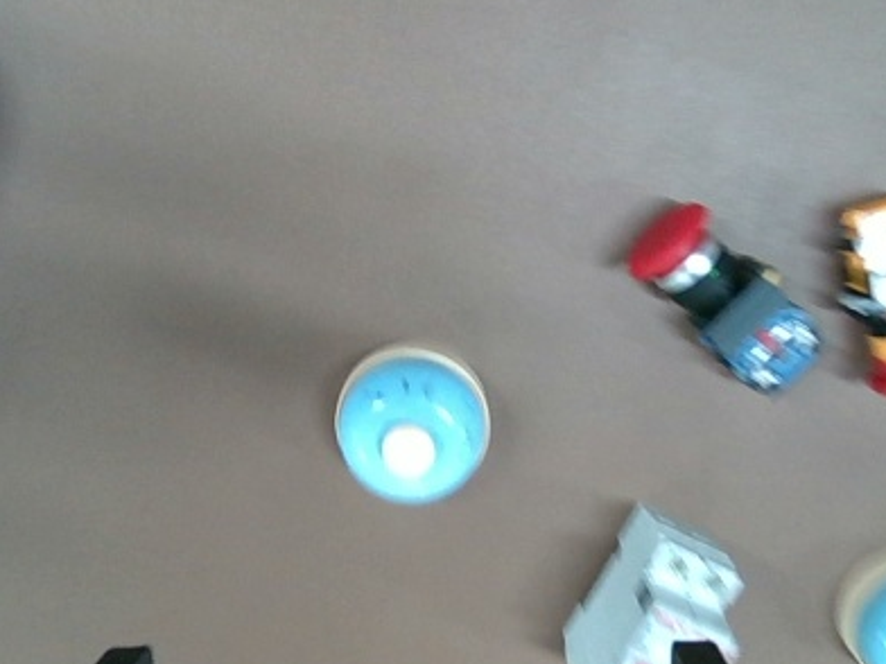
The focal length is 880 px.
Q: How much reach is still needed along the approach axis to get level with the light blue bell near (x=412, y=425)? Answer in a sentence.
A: The axial distance from the jaws to the light blue bell near (x=412, y=425) is 169 mm.
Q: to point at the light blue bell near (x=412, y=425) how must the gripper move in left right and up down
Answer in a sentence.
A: To aim the arm at the light blue bell near (x=412, y=425), jog it 10 mm to the left and 8 mm up.
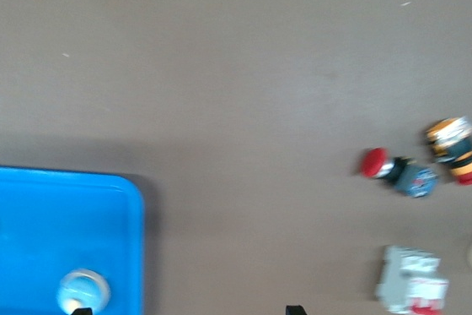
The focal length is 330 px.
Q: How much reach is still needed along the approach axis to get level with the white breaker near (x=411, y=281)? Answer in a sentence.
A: The axial distance from the jaws to the white breaker near (x=411, y=281) is 203 mm.
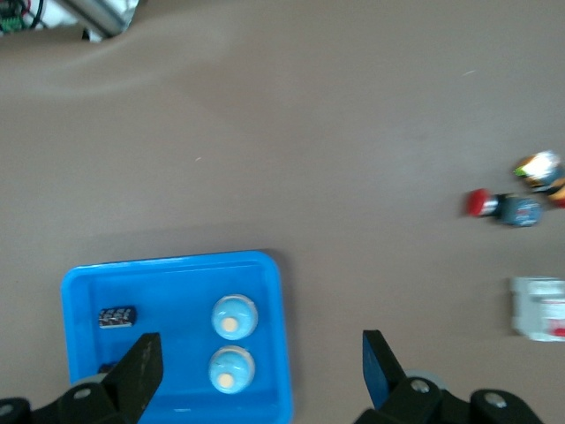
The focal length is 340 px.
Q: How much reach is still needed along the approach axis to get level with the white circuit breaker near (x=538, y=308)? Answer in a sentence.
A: The axial distance from the jaws to the white circuit breaker near (x=538, y=308) is 247 mm.
